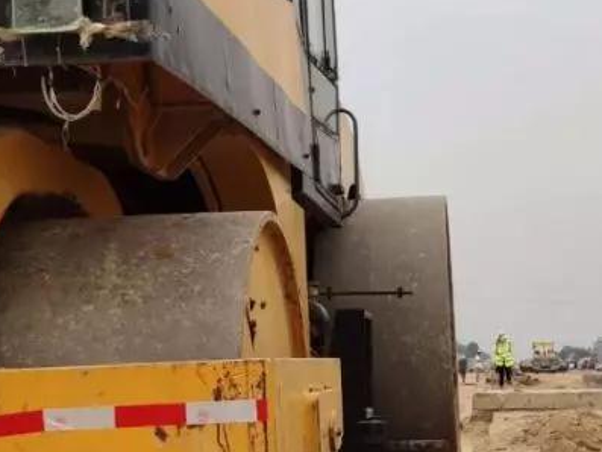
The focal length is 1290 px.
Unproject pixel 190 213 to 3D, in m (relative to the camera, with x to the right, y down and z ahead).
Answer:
(-0.32, -0.04, 3.79)

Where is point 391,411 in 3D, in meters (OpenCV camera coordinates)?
(0.42, 0.85, 5.85)

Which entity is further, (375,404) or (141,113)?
(375,404)

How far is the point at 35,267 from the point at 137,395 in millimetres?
548

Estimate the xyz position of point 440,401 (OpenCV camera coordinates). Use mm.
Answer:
(639, 804, 5861)

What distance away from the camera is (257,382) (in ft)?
9.22

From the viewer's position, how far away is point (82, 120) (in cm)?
338

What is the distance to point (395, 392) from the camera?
5824mm

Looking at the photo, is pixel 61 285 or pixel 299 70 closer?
pixel 61 285

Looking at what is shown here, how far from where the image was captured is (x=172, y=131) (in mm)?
3463

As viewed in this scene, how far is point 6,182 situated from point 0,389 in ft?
1.93

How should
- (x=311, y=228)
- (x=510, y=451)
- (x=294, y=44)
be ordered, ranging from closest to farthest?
1. (x=294, y=44)
2. (x=311, y=228)
3. (x=510, y=451)

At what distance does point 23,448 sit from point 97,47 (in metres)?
0.88

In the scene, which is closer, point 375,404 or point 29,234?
point 29,234

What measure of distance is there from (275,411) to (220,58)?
100cm

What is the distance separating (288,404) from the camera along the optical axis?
9.98 ft

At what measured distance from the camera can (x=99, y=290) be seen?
3.12 metres

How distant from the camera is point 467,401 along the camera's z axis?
1034 inches

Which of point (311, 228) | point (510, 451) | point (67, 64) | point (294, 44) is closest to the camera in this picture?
point (67, 64)

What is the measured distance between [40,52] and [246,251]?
676mm

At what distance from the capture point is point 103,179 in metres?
3.77

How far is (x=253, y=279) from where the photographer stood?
323cm

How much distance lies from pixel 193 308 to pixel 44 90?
612 millimetres
